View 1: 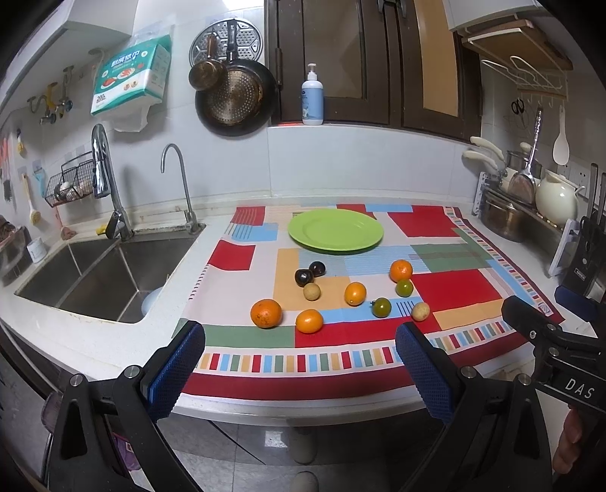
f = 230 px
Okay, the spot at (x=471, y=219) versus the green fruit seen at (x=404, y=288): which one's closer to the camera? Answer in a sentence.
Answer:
Looking at the spot at (x=471, y=219) and the green fruit seen at (x=404, y=288), what sits nearer the lens is the green fruit seen at (x=404, y=288).
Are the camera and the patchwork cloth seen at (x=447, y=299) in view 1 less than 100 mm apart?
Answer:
No.
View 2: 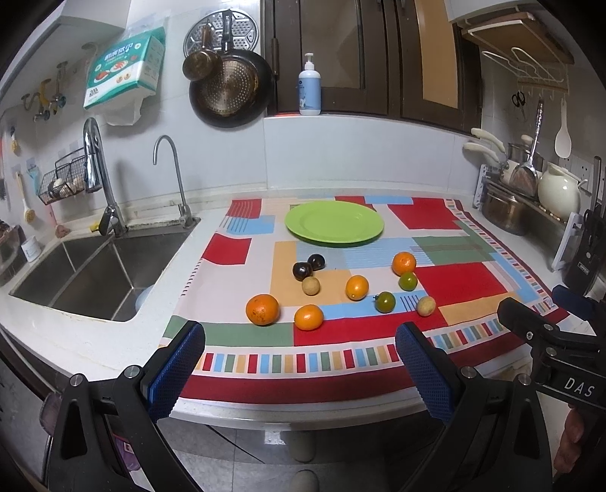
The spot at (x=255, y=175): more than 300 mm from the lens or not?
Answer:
Yes.
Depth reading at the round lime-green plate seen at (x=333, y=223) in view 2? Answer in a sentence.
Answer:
The camera is separated from the round lime-green plate seen at (x=333, y=223) in view 2 by 521 mm.
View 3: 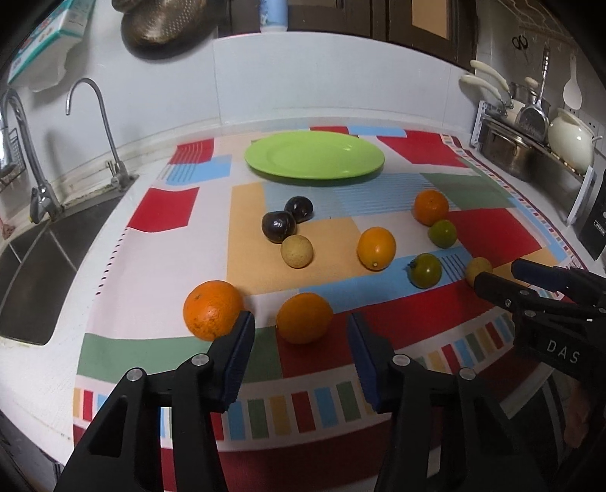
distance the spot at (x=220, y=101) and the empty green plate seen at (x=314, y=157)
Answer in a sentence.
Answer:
The Euclidean distance from the spot at (x=220, y=101) to the empty green plate seen at (x=314, y=157) measures 255 mm.
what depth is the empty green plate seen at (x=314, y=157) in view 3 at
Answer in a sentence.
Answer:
The z-distance from the camera to the empty green plate seen at (x=314, y=157) in view 3 is 351 mm.
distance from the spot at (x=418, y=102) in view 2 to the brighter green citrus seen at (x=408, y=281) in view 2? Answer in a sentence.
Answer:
The 3D distance between the spot at (x=418, y=102) in view 2 and the brighter green citrus seen at (x=408, y=281) in view 2 comes to 611 mm.
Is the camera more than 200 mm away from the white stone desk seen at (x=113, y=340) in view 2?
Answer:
Yes.
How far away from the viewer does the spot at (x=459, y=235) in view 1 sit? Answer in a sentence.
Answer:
The distance from the camera to the spot at (x=459, y=235) in view 1 comes out to 529 mm.
